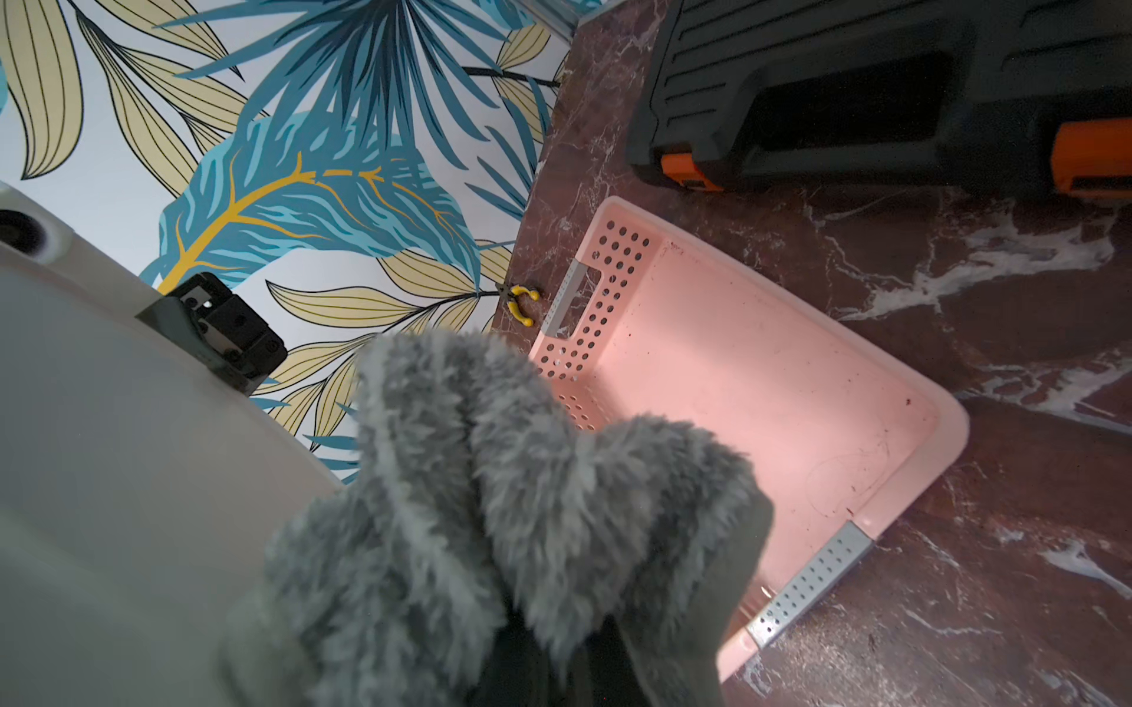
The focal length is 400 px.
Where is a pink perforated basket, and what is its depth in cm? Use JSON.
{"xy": [693, 342], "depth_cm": 36.3}
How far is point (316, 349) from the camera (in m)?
0.654
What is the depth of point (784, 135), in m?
0.285
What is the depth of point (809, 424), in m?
0.275
